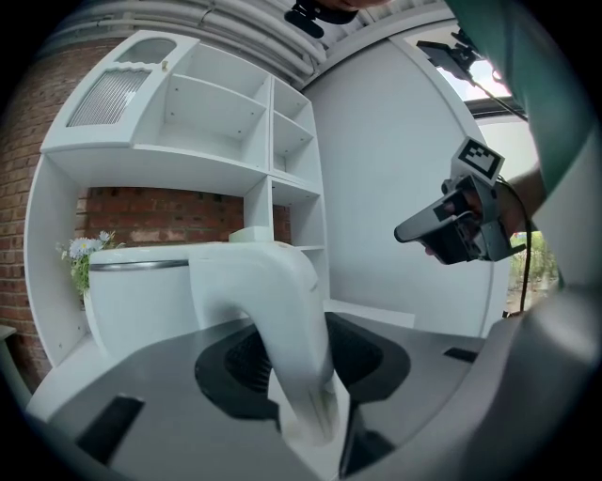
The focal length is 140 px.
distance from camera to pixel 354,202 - 86.9cm
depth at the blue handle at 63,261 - not in the image
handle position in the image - 282,311
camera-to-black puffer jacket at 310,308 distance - no black puffer jacket in this image
